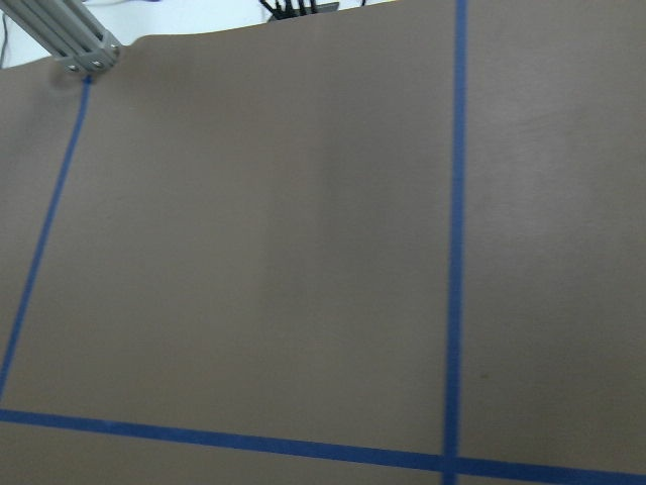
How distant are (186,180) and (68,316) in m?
0.164

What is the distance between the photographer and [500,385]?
31.0cm

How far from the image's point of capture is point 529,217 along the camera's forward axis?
0.342m

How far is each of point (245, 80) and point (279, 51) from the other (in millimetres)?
44

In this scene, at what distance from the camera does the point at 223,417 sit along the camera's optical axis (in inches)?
13.96

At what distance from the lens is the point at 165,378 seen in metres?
0.379

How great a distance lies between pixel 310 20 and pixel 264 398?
0.360 m

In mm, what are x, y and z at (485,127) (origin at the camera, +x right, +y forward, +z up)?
(130, 376, 91)

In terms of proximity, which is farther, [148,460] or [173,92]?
[173,92]

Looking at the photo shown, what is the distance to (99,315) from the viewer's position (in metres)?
0.416

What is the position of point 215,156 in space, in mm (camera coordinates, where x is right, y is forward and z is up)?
(-102, 442, 80)

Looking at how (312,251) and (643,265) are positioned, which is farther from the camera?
(312,251)

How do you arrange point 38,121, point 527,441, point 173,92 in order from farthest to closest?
1. point 38,121
2. point 173,92
3. point 527,441

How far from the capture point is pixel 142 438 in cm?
36.7

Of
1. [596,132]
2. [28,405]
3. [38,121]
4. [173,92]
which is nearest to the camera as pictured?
[596,132]

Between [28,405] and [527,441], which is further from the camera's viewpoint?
[28,405]

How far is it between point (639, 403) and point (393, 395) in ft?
0.499

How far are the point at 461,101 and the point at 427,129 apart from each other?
37mm

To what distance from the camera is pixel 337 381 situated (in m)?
0.340

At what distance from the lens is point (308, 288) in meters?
0.371

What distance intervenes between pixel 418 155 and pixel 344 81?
0.349 feet

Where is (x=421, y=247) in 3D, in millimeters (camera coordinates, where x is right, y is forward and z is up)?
(75, 357, -5)

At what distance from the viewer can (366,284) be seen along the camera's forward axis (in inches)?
14.13
